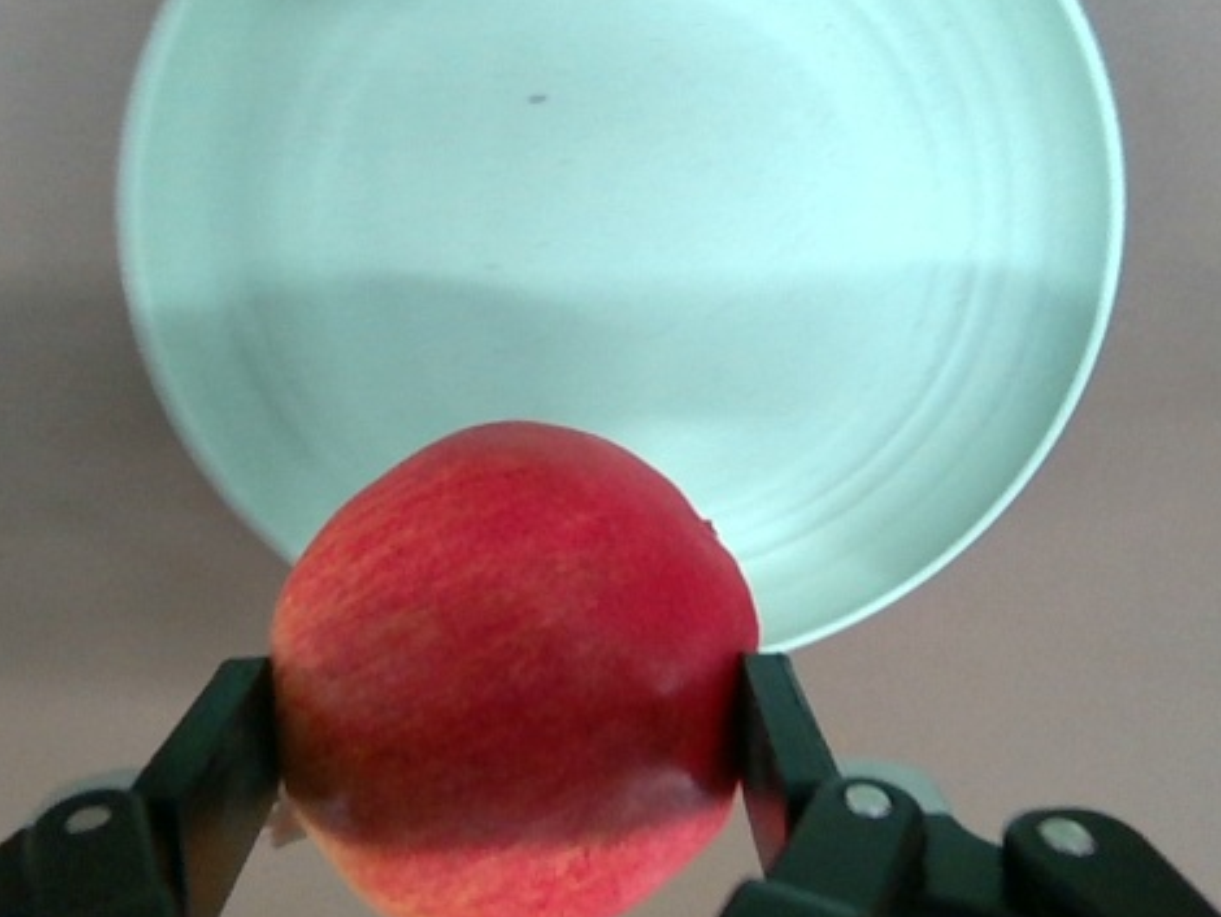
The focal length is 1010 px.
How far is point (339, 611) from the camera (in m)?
0.15
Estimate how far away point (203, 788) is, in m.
0.12
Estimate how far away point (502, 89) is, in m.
0.24
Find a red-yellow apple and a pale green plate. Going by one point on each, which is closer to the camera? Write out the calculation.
Red-yellow apple: pixel (515, 658), depth ≈ 14.4 cm
Pale green plate: pixel (616, 167), depth ≈ 24.5 cm
Depths: 14.4 < 24.5
Answer: red-yellow apple
